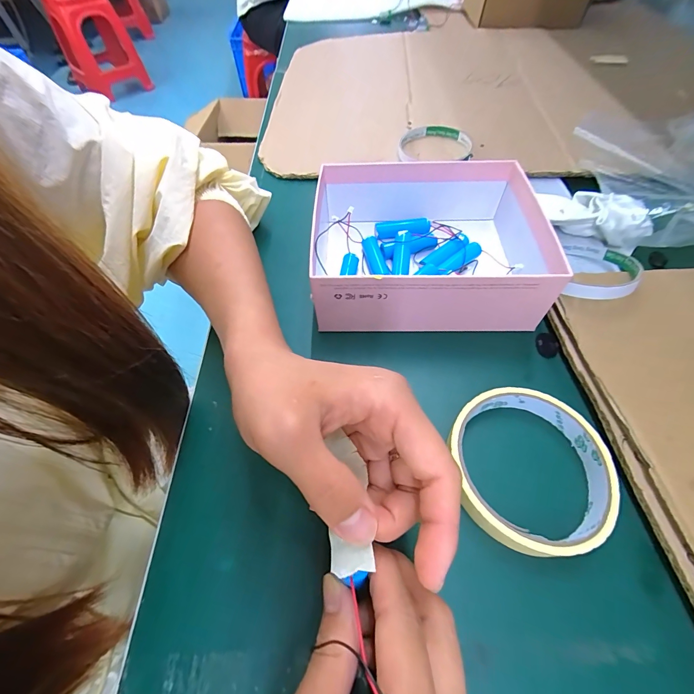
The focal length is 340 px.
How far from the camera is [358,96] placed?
71.1cm

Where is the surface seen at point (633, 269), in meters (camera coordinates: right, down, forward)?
(0.225, -0.061, 0.266)

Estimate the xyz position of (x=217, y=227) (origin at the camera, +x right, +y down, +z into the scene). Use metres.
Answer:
(-0.092, -0.085, 0.240)

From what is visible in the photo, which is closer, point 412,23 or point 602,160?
point 602,160

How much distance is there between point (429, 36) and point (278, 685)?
846 millimetres

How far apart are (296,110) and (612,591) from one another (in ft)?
3.292

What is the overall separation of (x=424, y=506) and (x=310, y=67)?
3.009 feet

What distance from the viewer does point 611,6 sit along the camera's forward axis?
2.270 feet

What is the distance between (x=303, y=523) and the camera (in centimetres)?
18.9

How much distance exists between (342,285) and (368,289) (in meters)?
0.018

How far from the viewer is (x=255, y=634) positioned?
0.164m

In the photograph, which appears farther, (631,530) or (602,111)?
(602,111)

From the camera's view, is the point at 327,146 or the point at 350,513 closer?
the point at 350,513

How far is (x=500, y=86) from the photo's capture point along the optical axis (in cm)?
46.8

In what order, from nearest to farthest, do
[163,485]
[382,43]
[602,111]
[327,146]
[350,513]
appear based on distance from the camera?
1. [350,513]
2. [163,485]
3. [602,111]
4. [382,43]
5. [327,146]

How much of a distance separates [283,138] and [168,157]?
0.792m

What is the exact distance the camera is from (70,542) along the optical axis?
0.183 m

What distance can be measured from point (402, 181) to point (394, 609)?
0.302 meters

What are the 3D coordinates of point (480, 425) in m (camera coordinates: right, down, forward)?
(0.092, 0.054, 0.231)

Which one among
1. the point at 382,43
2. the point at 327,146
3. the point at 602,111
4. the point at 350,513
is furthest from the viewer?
the point at 327,146

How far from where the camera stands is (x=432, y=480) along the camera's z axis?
0.128 meters

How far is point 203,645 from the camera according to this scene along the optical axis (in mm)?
162

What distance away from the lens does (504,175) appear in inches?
11.46
